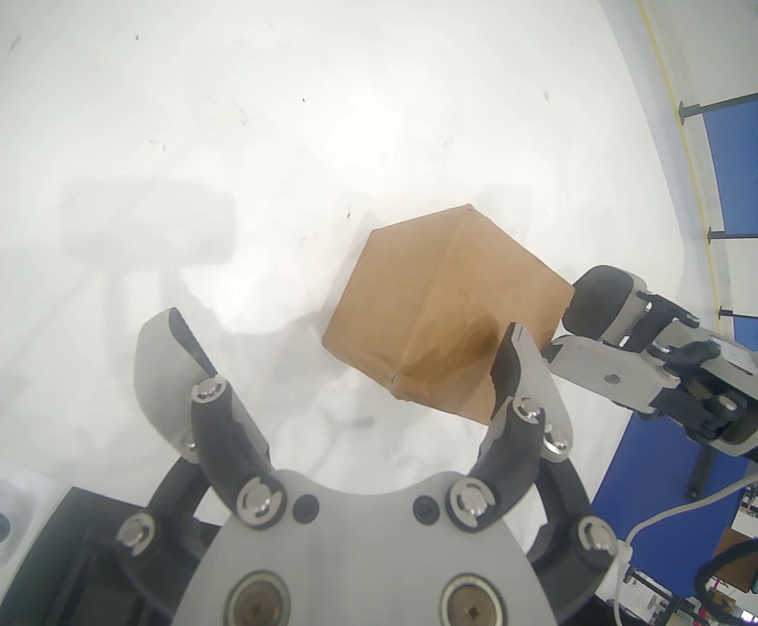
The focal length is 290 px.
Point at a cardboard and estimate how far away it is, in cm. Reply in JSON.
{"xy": [435, 290], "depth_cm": 11.3}
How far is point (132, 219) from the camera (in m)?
0.12
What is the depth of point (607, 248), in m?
0.33
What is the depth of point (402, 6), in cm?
17.0
